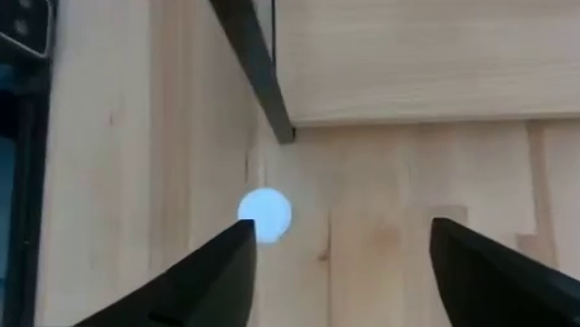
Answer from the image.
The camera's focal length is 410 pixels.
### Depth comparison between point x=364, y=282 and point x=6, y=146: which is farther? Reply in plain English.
Comparing point x=364, y=282 with point x=6, y=146, the object at greater depth is point x=6, y=146.

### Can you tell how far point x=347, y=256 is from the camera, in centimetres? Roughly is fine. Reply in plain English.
Measured from the camera, point x=347, y=256 is 26 cm away.

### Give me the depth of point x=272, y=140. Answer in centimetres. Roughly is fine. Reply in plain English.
The camera's distance to point x=272, y=140 comes out to 28 cm.

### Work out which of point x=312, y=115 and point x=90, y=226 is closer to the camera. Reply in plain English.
Depth-wise, of point x=312, y=115 and point x=90, y=226, the nearer is point x=312, y=115.

